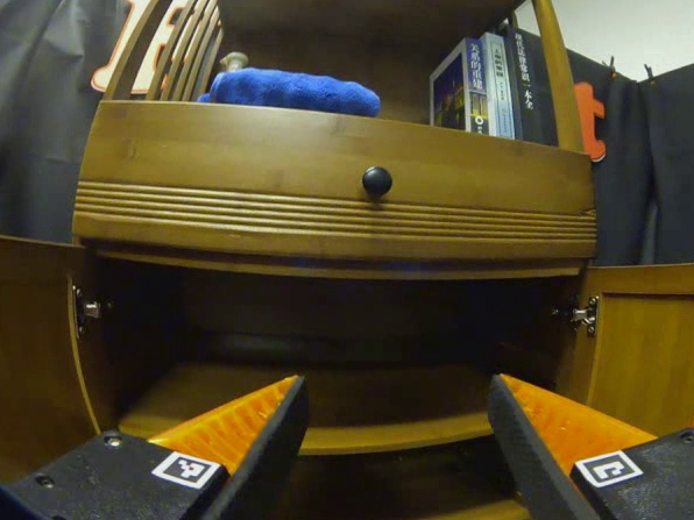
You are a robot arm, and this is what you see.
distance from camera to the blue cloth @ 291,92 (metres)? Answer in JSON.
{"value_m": 0.330}

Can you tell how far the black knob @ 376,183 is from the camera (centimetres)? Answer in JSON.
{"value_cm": 30.1}

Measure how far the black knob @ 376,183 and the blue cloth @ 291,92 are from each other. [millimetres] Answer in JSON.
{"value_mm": 143}

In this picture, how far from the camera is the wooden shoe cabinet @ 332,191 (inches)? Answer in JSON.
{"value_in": 12.2}

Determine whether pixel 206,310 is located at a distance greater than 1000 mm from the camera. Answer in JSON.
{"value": false}

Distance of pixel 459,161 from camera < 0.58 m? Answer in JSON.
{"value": true}

